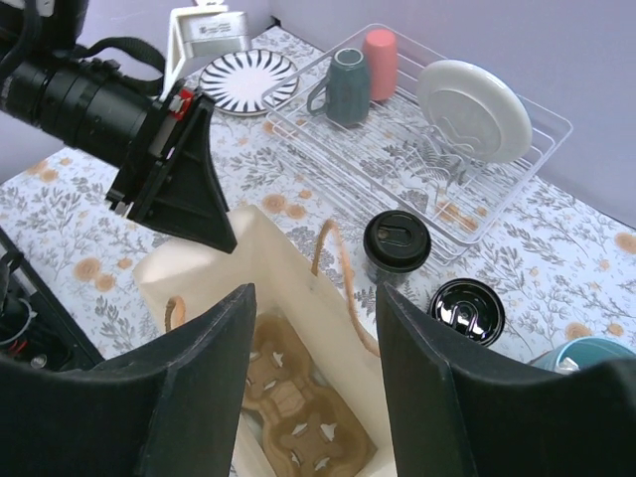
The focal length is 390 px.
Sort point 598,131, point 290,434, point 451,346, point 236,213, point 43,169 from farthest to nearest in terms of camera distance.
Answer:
1. point 43,169
2. point 598,131
3. point 290,434
4. point 236,213
5. point 451,346

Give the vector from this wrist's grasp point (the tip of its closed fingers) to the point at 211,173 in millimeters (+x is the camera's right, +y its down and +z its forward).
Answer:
(-78, -70, 139)

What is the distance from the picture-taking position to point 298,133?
74.1 centimetres

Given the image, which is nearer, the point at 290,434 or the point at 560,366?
the point at 560,366

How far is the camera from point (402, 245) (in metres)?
0.494

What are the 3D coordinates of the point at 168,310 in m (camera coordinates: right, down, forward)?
(-0.126, 0.057, 0.326)

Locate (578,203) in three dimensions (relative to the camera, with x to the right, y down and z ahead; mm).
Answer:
(448, -68, 665)

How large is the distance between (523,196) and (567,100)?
16.0 centimetres

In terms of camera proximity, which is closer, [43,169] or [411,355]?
[411,355]

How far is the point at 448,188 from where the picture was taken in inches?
26.64

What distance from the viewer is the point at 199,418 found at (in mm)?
81

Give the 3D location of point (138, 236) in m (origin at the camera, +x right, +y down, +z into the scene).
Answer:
(-0.287, -0.011, 0.621)

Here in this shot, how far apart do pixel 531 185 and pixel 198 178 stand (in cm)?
61.2

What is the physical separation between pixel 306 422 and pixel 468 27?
64.7cm

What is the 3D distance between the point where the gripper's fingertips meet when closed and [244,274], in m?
0.246

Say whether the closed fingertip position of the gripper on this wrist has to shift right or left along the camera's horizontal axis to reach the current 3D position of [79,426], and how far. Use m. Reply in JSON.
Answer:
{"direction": "left", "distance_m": 0.028}

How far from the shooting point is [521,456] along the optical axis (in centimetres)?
5.0

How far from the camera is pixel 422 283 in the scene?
1.914ft

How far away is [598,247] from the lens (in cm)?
61.9

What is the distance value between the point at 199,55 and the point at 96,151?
9.3 centimetres

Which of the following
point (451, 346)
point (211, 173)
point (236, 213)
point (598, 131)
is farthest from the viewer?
point (598, 131)

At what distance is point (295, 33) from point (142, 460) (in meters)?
1.011

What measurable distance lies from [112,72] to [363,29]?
0.629 metres

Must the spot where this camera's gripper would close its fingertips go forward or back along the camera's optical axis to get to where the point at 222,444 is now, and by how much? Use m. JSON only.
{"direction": "back", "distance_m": 0.049}

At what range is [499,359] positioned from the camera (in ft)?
0.261

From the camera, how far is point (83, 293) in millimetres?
569

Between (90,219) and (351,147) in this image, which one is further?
(351,147)
